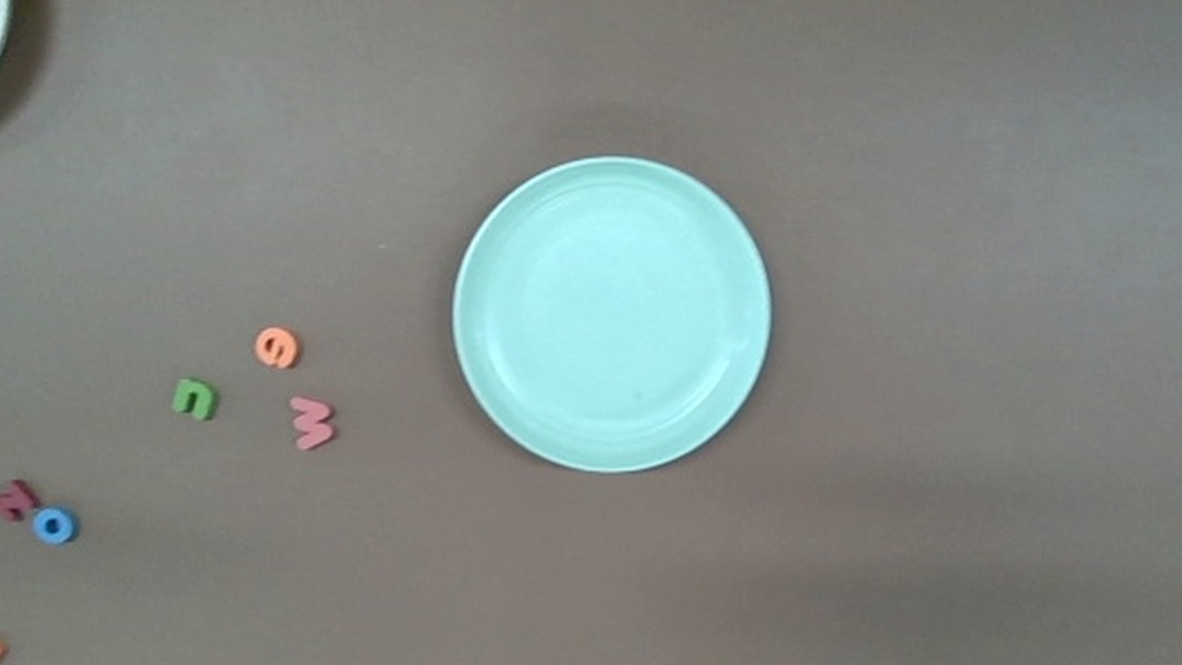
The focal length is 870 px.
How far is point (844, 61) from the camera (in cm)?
54.3
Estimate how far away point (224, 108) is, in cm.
54.9
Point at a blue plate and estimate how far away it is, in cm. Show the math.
Location: (614, 286)
Opposite edges: (471, 244), (752, 385)
Size in pixels = √((752 − 471)² + (385 − 244)²) = 314 px
Real size ≈ 19.9 cm
Distance = focal length × real size / size in pixels = 870 × 19.9 / 314 = 55.1 cm
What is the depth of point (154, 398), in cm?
58.0
